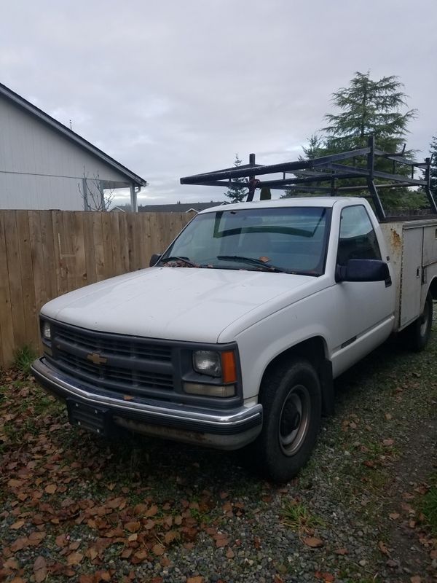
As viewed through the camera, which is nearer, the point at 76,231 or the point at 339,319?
the point at 339,319

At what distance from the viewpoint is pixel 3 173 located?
12.9 m

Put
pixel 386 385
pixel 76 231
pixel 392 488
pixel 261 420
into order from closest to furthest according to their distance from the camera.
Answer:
pixel 261 420 → pixel 392 488 → pixel 386 385 → pixel 76 231

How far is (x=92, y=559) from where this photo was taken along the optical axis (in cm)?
265

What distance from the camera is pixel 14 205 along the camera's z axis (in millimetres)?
13234

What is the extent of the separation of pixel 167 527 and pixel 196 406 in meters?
0.82

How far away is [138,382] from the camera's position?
2945mm

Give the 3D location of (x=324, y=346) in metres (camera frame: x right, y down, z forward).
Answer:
(0.83, 0.43, 3.64)

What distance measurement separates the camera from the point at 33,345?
580 centimetres

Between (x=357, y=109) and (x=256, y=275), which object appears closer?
(x=256, y=275)

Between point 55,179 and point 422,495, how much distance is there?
13.9 m

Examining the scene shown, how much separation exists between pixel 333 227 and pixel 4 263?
381 cm

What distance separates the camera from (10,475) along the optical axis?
3510 millimetres

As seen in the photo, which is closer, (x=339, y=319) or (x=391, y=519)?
(x=391, y=519)

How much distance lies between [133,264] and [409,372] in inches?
159

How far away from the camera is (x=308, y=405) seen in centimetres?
346

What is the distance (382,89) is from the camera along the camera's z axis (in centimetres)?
2384

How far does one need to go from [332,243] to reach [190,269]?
123cm

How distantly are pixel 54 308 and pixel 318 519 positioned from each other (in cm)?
239

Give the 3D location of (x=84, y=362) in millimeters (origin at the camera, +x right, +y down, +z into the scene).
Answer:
(-944, 499, 3273)

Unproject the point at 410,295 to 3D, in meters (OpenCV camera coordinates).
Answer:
(2.19, 0.05, 5.32)

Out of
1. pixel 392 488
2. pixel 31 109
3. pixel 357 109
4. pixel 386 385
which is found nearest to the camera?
pixel 392 488

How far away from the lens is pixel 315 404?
11.5ft
